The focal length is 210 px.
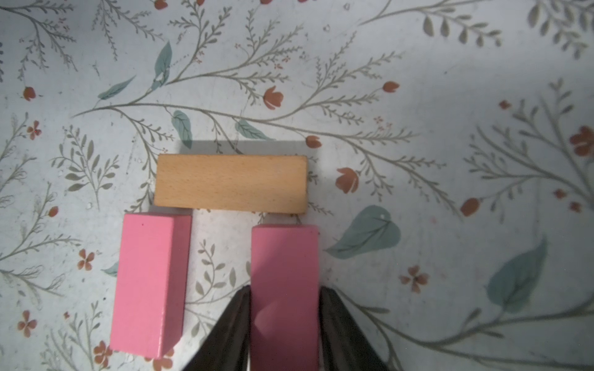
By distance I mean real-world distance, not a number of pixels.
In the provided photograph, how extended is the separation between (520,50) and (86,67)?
242mm

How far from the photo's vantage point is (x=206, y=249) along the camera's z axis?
4.35 inches

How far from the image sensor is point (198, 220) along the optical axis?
0.11m

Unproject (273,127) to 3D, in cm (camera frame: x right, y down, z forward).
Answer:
(-0.7, -2.7, 11.0)

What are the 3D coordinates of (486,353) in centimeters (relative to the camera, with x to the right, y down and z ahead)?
(8.1, 6.5, 8.4)

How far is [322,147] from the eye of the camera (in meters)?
0.10

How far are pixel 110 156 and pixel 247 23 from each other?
0.11 m

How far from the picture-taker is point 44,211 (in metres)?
0.13

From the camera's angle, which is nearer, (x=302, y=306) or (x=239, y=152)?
(x=302, y=306)

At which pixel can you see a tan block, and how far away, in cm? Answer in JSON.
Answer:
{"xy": [230, 183], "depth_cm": 9.6}

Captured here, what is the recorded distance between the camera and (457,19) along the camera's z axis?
9.8 cm

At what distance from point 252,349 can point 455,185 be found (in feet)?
0.35

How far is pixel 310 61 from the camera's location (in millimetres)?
109

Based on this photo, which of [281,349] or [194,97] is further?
[194,97]

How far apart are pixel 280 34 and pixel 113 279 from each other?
0.16 meters

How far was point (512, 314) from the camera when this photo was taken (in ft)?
0.28

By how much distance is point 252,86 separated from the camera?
0.374ft
